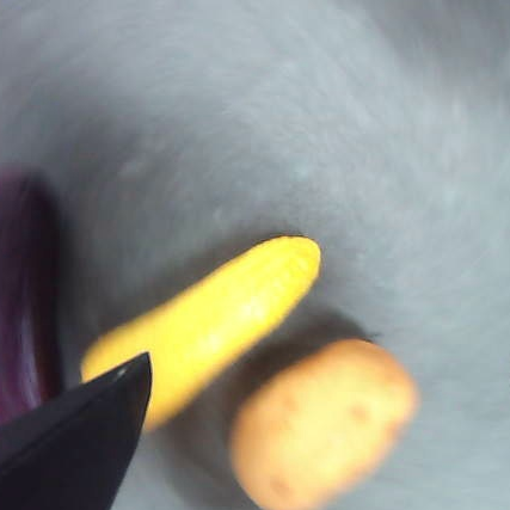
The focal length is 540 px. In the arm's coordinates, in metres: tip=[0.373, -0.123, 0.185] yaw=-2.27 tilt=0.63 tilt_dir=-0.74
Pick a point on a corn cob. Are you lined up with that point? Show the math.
Corn cob: pixel (214, 318)
Going straight down, the gripper lands at: (328, 386)
Gap right in the image: about -0.056 m
Gap up in the image: about 0.034 m
Image right, in the arm's axes = (cos(yaw), sin(yaw)) = (cos(-2.27), sin(-2.27)) = (-0.644, -0.765)
Image up, in the arm's axes = (-sin(yaw), cos(yaw)) = (0.765, -0.644)
Move = gap right * image right + gap up * image up = -0.056 * (-0.644, -0.765) + 0.034 * (0.765, -0.644) = (0.062, 0.021) m
Goal = tip + move = (0.373, -0.123) + (0.062, 0.021) = (0.435, -0.102) m
Distance to move = sqrt(0.062^2 + 0.021^2) = 0.065 m
Lined up (within 0.02 m)? 0.065 >= 0.02, so no
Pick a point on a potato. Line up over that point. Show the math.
Potato: pixel (321, 425)
Going straight down, the gripper lands at: (328, 386)
Gap right in the image: about -0.003 m
Gap up in the image: about -0.017 m
Image right, in the arm's axes = (cos(yaw), sin(yaw)) = (cos(-2.27), sin(-2.27)) = (-0.644, -0.765)
Image up, in the arm's axes = (-sin(yaw), cos(yaw)) = (0.765, -0.644)
Move = gap right * image right + gap up * image up = -0.003 * (-0.644, -0.765) + (-0.017) * (0.765, -0.644) = (-0.011, 0.013) m
Goal = tip + move = (0.373, -0.123) + (-0.011, 0.013) = (0.362, -0.110) m
Distance to move = sqrt((-0.011)^2 + 0.013^2) = 0.017 m
Lined up before the move (within 0.02 m)? 0.017 < 0.02, so yes
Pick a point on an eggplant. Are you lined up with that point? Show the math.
Eggplant: pixel (11, 287)
Going straight down, the gripper lands at: (328, 386)
Gap right in the image: about -0.155 m
Gap up in the image: about 0.049 m
Image right, in the arm's axes = (cos(yaw), sin(yaw)) = (cos(-2.27), sin(-2.27)) = (-0.644, -0.765)
Image up, in the arm's axes = (-sin(yaw), cos(yaw)) = (0.765, -0.644)
Move = gap right * image right + gap up * image up = -0.155 * (-0.644, -0.765) + 0.049 * (0.765, -0.644) = (0.137, 0.087) m
Goal = tip + move = (0.373, -0.123) + (0.137, 0.087) = (0.510, -0.036) m
Distance to move = sqrt(0.137^2 + 0.087^2) = 0.162 m
Lined up (within 0.02 m)? 0.162 >= 0.02, so no
